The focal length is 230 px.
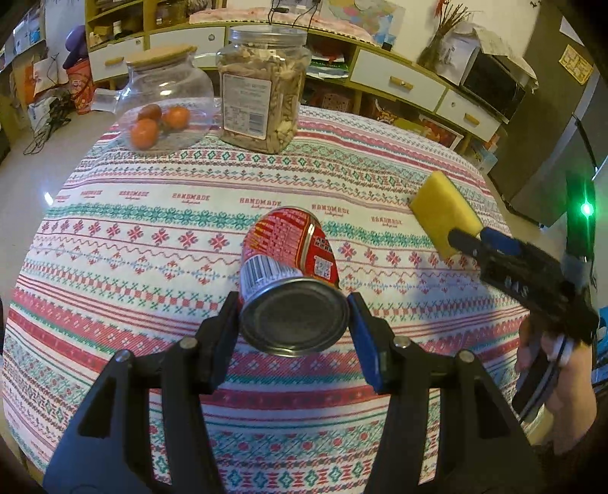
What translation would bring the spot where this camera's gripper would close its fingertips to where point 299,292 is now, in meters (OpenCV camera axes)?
(0.003, -0.014, -0.039)

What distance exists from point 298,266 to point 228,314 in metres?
0.036

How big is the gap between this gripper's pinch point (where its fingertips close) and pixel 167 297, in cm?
10.1

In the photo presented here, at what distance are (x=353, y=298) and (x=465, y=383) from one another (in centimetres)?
6.5

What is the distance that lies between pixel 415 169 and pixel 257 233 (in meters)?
0.304

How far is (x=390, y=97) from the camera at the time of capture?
34.24 inches

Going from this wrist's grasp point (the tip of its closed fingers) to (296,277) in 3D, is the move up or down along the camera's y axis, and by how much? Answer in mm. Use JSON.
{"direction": "up", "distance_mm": 20}

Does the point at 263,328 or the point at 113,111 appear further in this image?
the point at 113,111

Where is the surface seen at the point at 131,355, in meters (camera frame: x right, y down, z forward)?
(-0.057, 0.041, 0.060)

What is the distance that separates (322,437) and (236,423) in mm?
61

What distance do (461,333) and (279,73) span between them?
321 mm

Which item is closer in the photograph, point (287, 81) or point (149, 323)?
point (149, 323)

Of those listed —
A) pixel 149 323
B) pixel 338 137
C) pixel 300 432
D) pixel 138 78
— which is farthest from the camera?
pixel 338 137

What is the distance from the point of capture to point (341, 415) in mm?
130

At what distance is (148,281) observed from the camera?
0.527 feet

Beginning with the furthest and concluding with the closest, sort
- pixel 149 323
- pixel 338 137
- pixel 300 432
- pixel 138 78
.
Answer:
1. pixel 338 137
2. pixel 138 78
3. pixel 149 323
4. pixel 300 432

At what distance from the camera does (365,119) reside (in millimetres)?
373

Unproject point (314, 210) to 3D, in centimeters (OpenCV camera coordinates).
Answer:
(2.1, -2.8, 22.8)

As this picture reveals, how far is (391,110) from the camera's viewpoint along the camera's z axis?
0.960 metres

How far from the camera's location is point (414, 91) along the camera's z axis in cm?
81.8

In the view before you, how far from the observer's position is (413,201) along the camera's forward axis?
0.841 feet

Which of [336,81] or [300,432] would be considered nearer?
[300,432]

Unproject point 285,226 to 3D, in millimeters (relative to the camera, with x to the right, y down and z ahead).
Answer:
(-4, -7, 120)

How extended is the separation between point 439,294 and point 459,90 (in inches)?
45.87

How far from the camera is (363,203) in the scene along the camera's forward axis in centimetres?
25.3

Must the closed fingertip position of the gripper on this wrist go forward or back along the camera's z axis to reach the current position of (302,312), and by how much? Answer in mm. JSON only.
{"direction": "back", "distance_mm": 35}

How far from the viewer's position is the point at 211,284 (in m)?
0.171
